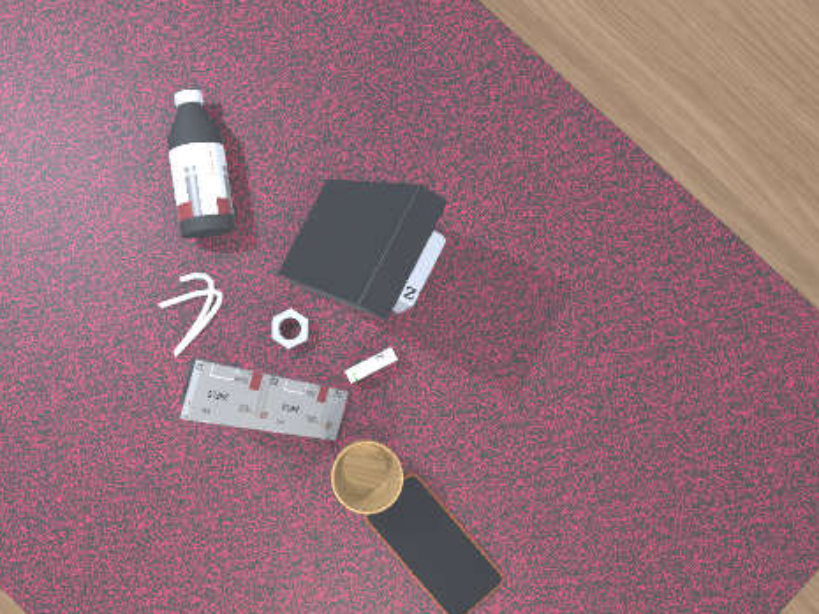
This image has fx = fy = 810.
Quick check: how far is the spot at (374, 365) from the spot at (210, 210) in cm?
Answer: 24.0
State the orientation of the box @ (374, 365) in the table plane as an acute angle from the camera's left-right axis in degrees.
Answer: 27
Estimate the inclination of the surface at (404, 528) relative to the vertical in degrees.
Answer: 90
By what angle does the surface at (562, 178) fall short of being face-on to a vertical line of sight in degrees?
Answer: 0
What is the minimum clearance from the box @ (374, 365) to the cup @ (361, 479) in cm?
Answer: 6.1
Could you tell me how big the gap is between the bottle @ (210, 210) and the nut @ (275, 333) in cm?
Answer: 10.4
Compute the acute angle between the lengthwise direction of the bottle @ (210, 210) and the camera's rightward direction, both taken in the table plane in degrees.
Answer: 81
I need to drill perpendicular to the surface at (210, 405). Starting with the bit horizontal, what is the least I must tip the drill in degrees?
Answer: 42
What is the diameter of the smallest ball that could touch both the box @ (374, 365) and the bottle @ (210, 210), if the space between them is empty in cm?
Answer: 19.4
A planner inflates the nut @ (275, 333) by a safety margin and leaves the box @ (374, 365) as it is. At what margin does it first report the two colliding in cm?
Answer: 5.3
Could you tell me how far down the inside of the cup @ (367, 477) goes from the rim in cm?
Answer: 7.1
